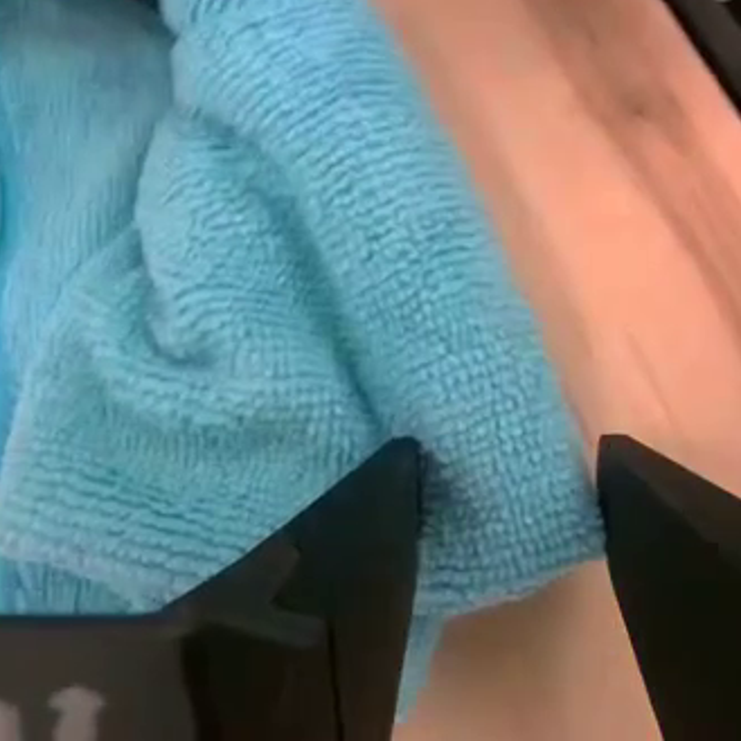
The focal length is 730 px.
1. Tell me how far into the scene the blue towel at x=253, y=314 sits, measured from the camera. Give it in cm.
11.8 cm.
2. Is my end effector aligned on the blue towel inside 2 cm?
No.
